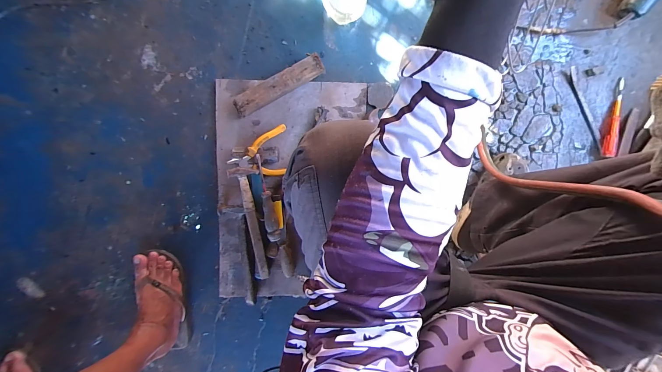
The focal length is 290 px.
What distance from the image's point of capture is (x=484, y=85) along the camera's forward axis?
171mm

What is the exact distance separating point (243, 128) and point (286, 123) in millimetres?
103

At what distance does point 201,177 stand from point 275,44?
378mm

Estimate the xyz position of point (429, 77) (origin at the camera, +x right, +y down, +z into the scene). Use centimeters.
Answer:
(5.9, -6.4, 17.0)

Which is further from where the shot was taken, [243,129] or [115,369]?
[243,129]

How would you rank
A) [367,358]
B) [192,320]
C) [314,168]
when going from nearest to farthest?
[367,358] < [314,168] < [192,320]

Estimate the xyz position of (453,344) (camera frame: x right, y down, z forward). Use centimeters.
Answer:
(13.5, 17.5, 31.6)

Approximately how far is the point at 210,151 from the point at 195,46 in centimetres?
25.5

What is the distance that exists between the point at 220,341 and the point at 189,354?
3.25 inches

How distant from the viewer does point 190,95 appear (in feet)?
2.30

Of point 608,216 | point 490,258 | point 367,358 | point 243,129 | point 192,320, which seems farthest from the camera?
point 192,320

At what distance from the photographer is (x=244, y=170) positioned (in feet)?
2.04

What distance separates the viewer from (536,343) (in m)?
0.32

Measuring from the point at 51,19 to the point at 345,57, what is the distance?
737 mm

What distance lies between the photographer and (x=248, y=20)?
691 millimetres

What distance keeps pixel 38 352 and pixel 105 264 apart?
28.3 centimetres

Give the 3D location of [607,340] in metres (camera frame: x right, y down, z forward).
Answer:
(0.353, 0.197, 0.366)

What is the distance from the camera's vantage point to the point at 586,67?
722mm

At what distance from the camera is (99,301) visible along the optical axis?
699 millimetres

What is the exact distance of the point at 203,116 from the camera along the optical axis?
0.70 metres

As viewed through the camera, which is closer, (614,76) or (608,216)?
(608,216)

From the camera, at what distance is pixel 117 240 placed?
2.338 feet

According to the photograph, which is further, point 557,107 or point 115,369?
point 557,107
